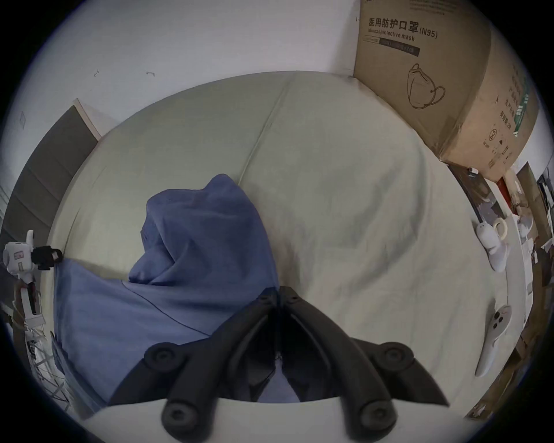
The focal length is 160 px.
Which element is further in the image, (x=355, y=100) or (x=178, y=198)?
(x=355, y=100)

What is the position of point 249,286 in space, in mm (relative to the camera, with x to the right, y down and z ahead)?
(-23, 56, 132)

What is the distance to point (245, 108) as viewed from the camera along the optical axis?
0.297m

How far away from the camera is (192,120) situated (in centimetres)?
29.9

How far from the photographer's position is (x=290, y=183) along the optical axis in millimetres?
188

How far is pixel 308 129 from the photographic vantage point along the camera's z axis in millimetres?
242

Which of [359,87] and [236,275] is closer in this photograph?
[236,275]

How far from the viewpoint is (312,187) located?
0.606 feet

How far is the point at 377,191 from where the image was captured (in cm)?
17.8

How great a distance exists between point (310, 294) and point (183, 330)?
122mm

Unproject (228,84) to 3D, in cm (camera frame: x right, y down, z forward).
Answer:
(-17.1, -48.5, 42.9)

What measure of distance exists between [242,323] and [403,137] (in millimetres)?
393

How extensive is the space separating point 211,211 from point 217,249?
4.1 centimetres

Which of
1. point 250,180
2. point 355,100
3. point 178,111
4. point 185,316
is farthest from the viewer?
point 178,111

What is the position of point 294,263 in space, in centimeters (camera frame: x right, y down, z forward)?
(1.6, 3.8, 14.6)

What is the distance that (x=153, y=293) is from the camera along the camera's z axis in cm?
12.4

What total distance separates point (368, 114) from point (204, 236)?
398 mm

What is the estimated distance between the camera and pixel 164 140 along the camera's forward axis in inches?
10.83

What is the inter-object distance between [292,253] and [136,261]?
0.193 m

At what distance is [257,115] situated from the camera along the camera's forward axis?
276mm

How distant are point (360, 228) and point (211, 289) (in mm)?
157

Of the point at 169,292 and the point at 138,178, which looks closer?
the point at 169,292

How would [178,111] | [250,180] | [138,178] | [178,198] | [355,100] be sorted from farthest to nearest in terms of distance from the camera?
1. [178,111]
2. [355,100]
3. [138,178]
4. [250,180]
5. [178,198]
